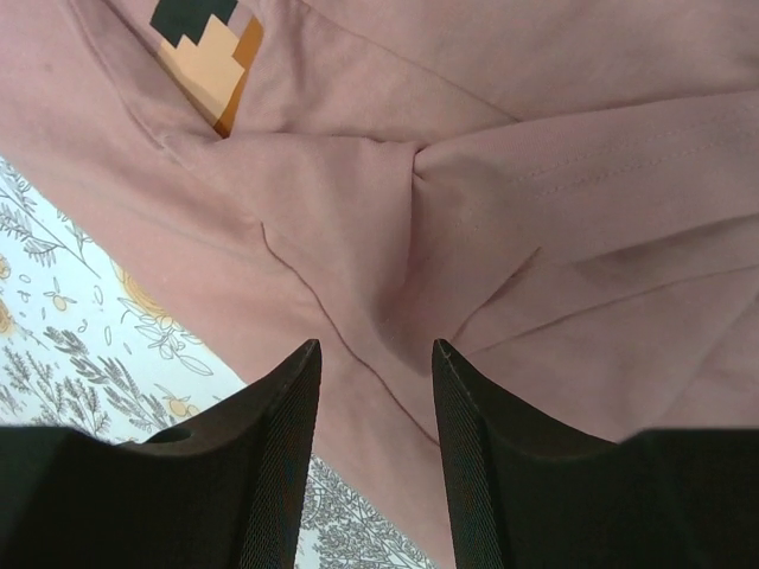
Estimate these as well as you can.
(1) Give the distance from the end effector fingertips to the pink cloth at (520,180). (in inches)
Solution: It measures 3 in.
